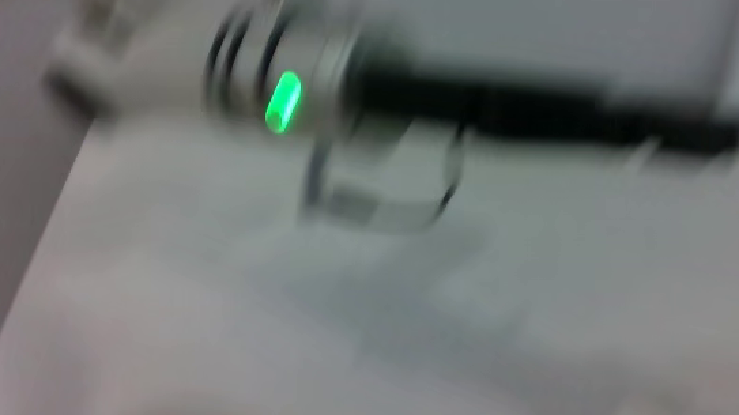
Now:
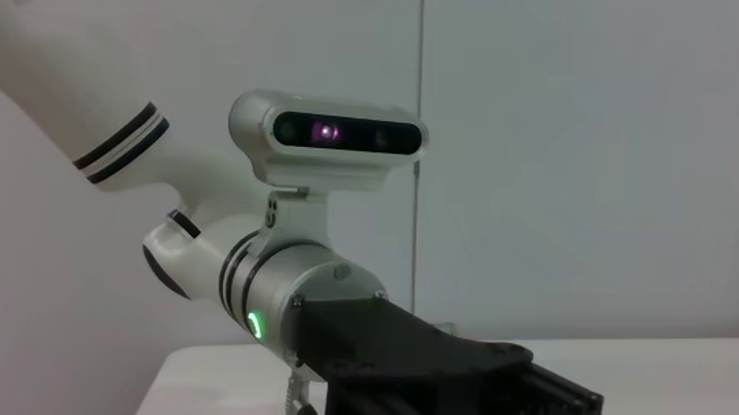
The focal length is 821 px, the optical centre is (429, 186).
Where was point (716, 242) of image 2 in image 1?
out of view
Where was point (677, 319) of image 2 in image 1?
[632, 62]
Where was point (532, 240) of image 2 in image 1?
out of view
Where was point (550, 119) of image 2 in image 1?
out of view
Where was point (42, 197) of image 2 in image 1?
out of view
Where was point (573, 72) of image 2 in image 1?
out of view
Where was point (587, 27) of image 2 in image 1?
out of view
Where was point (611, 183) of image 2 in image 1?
out of view
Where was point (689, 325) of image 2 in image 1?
[644, 69]
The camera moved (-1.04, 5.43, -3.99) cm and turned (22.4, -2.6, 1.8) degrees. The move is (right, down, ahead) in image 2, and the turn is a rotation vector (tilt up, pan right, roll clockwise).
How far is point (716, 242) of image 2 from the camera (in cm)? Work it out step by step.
Match in image 1: out of view, so can't triangulate
Depth by eye ≈ 81.0 cm
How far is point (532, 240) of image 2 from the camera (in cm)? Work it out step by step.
Match in image 1: out of view, so can't triangulate
Depth by eye ≈ 77.8 cm
